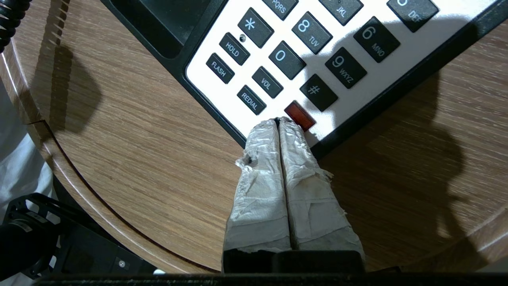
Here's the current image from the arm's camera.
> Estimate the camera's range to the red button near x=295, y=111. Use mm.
~116 millimeters
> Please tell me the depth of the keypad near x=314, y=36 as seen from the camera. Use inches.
~4.0 inches
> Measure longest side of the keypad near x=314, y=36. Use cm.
~1.4 centimeters
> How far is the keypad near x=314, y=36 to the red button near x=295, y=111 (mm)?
~32 millimeters
